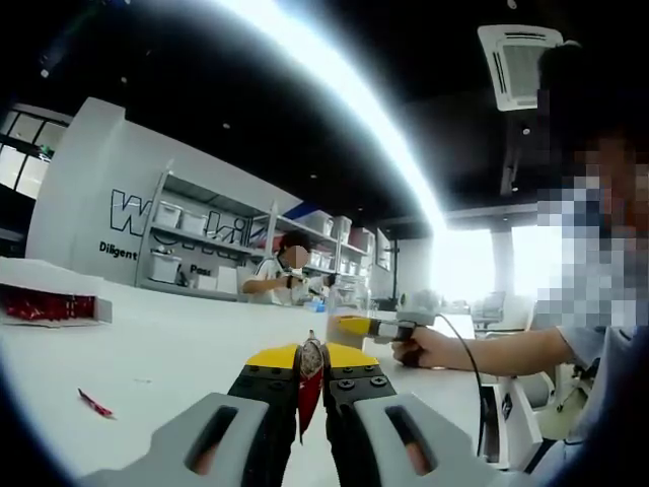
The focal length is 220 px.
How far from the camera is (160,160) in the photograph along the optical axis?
2.06m

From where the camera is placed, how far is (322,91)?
177.2 centimetres

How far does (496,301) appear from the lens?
291.9cm

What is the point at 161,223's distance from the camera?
172.1cm

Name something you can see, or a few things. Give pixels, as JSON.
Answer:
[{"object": "red coffee pouch", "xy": [309, 391]}]

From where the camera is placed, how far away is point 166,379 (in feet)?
0.56

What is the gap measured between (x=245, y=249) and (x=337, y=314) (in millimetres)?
2201

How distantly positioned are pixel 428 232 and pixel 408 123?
394.3 cm

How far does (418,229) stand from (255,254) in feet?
14.96

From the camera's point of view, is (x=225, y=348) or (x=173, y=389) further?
(x=225, y=348)

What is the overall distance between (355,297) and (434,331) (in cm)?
16.6

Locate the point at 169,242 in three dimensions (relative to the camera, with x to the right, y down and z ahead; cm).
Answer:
(-185.8, -3.5, 220.6)

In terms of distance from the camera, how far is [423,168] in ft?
9.70

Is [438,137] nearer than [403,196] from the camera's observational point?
Yes

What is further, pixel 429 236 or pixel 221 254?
pixel 429 236

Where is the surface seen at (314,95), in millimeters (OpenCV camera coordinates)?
(-36, -1565, 1832)

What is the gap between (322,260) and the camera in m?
3.60

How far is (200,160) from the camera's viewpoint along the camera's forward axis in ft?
8.24
